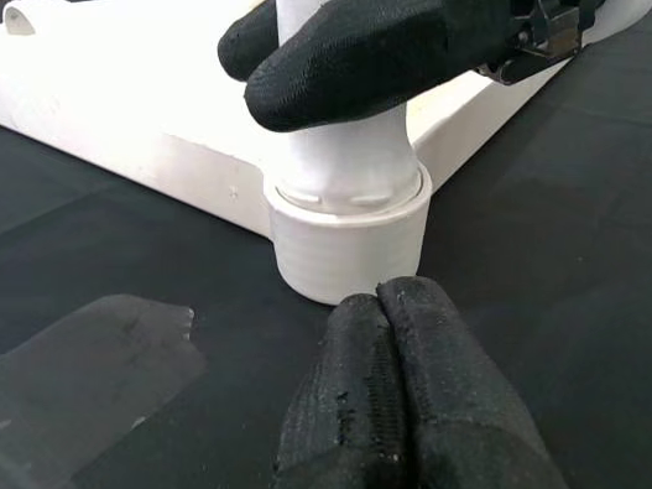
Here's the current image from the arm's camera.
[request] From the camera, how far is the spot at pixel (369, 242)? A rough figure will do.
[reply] 14 centimetres.
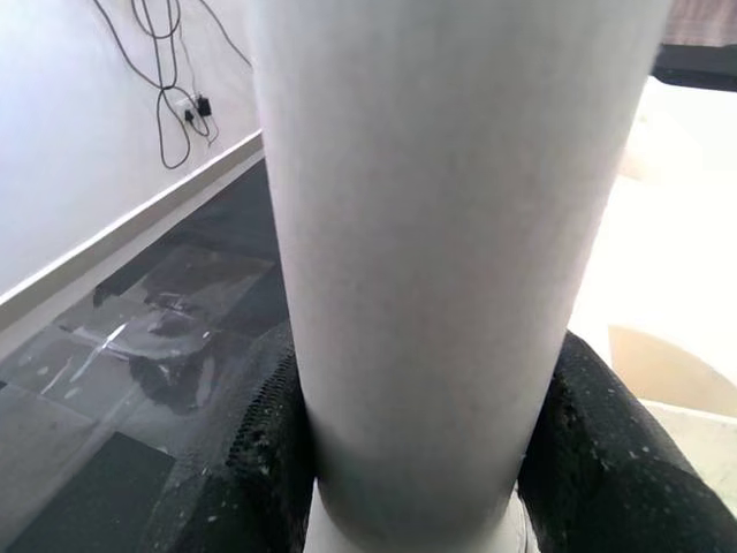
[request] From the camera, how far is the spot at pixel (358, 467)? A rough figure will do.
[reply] 6 centimetres.
